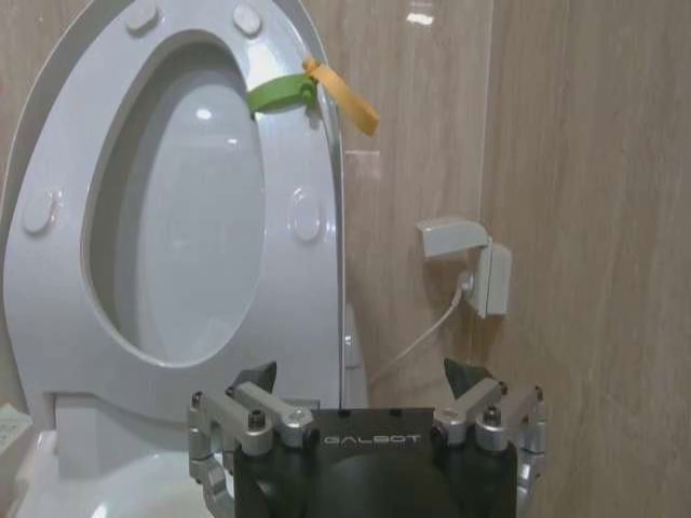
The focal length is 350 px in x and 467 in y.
### Is the wall socket at (474, 264) set back farther from the camera than point (544, 269)?
Options: No | Yes
Yes

### Is it point (228, 133) or point (545, 57) that's closer to the camera?
Options: point (228, 133) | point (545, 57)
point (228, 133)

### closest to cam between point (246, 452) and point (316, 301)?
Options: point (246, 452) | point (316, 301)
point (246, 452)

